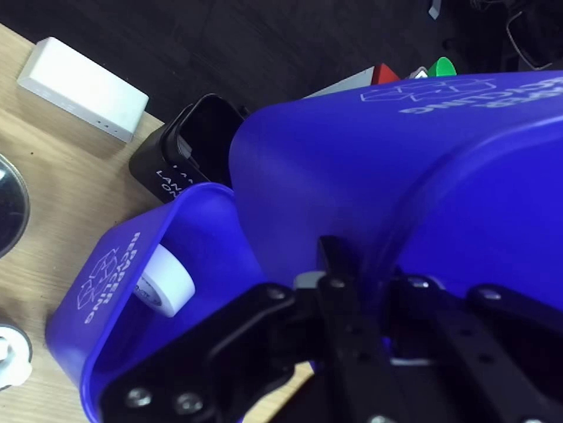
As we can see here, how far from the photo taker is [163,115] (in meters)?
1.779

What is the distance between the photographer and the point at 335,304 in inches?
4.46

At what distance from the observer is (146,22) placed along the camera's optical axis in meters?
1.772

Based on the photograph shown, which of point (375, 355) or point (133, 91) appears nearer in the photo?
point (375, 355)

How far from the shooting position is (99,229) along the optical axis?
71.9 cm

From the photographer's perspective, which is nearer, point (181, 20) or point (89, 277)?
point (89, 277)

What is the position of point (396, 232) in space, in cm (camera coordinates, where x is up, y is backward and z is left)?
(-0.7, -13.2, -3.5)

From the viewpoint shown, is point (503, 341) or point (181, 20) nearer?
point (503, 341)

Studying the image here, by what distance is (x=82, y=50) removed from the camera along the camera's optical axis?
1.599m

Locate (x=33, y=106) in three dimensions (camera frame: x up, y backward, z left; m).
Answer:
(0.165, -0.671, 0.388)

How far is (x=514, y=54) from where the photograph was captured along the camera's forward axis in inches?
115.97

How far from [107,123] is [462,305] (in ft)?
2.316

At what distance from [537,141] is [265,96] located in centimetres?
208.7

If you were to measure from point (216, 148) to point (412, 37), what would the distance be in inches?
109.34

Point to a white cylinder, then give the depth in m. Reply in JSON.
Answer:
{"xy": [169, 282], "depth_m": 0.657}

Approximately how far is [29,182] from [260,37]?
173.0 centimetres

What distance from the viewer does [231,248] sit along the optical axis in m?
0.683

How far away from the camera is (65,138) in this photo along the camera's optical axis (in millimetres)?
696
